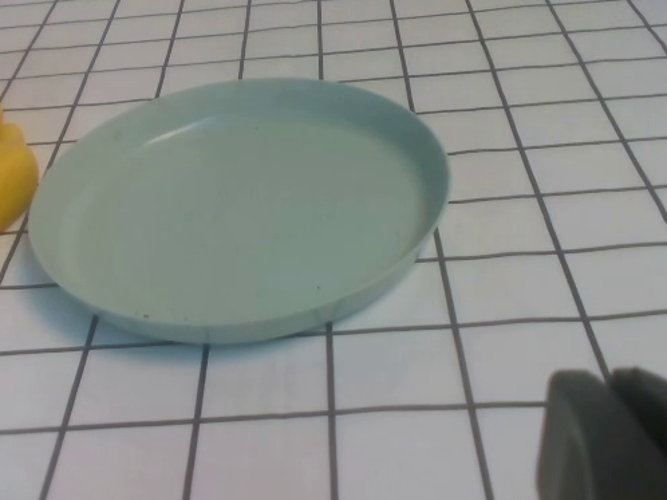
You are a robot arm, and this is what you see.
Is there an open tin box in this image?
nope

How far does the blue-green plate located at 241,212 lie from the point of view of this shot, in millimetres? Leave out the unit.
383

